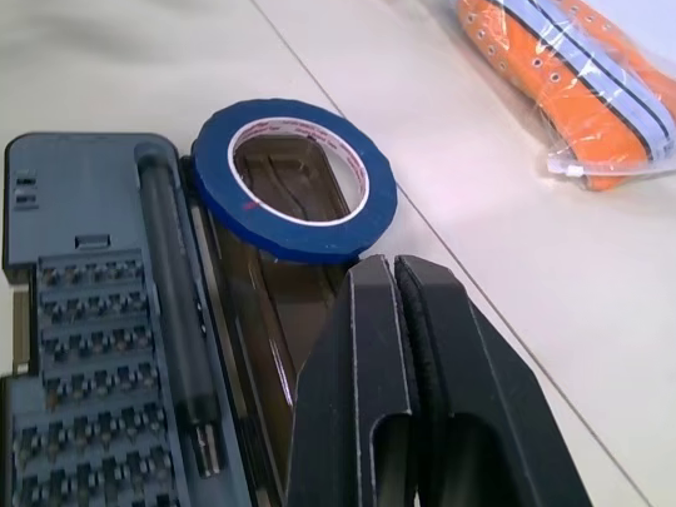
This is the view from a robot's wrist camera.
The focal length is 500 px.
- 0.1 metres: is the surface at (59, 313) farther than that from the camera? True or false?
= true
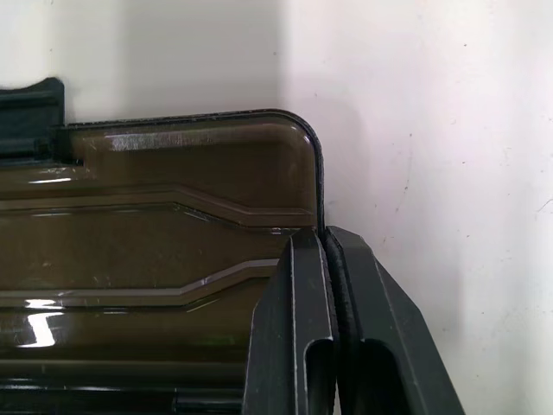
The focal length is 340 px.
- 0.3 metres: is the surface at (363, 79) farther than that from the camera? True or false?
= false
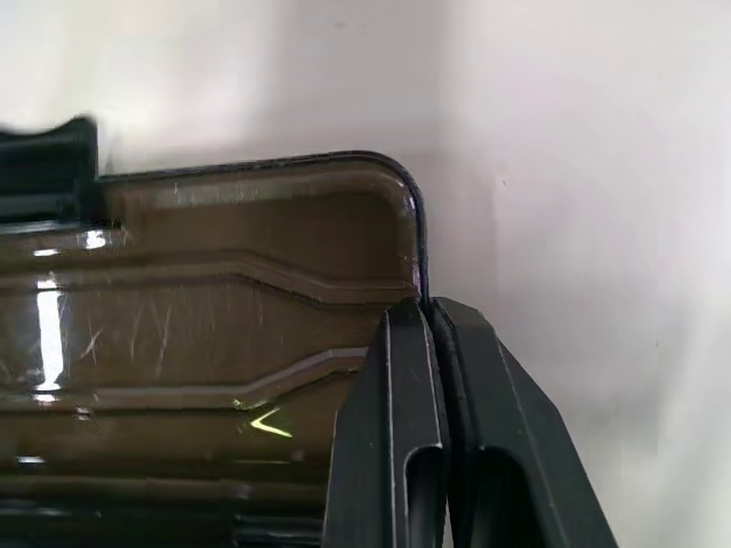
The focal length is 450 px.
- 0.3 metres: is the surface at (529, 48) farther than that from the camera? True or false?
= false
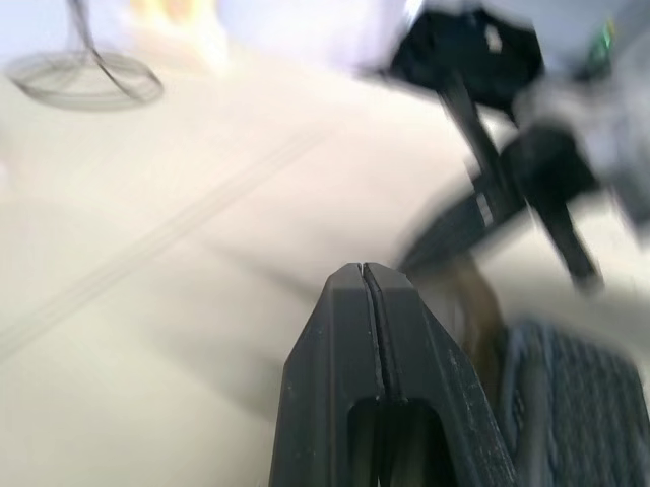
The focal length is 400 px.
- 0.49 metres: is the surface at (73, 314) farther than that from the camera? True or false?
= false
